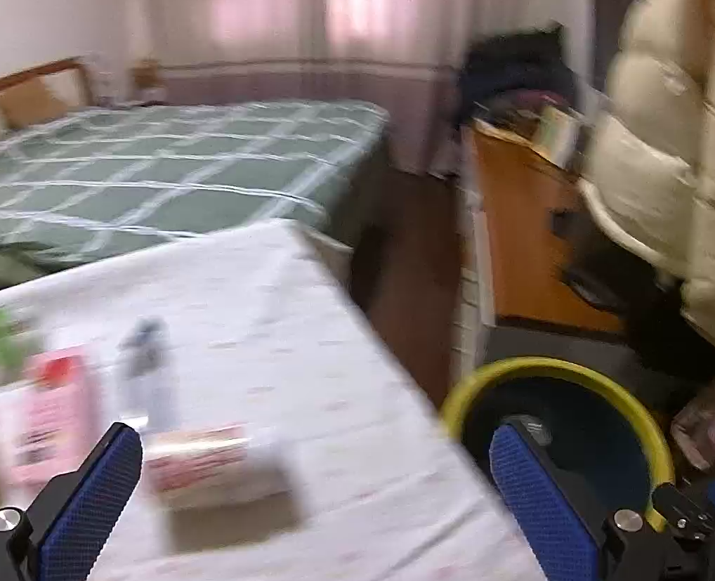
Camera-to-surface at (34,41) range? approx. 1857 millimetres
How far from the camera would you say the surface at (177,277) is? approx. 405 millimetres
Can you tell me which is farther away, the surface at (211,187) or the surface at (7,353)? the surface at (211,187)
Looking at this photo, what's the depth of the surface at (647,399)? approx. 704 millimetres
